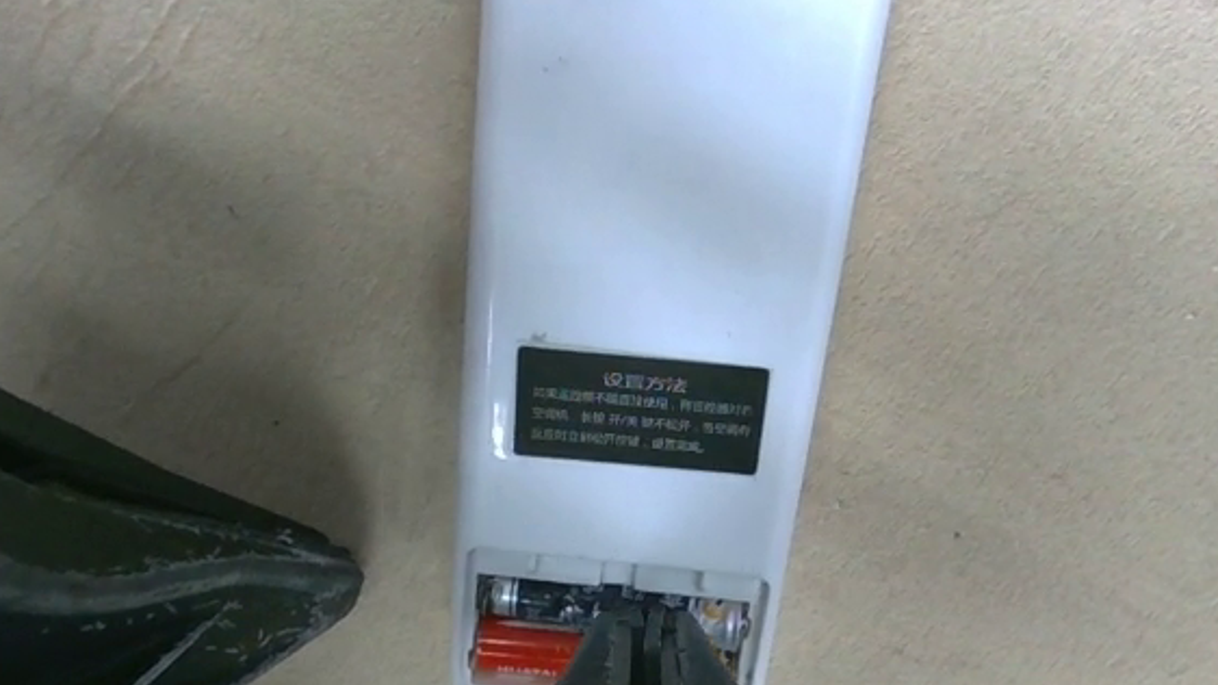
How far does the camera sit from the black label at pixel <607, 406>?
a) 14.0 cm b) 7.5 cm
a
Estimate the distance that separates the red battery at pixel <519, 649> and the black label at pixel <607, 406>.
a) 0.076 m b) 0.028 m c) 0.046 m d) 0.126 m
c
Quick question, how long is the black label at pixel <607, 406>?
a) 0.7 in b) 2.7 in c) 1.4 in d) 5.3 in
c
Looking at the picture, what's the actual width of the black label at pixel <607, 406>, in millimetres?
16 mm
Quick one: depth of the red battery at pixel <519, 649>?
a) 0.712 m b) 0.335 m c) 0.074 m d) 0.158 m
d
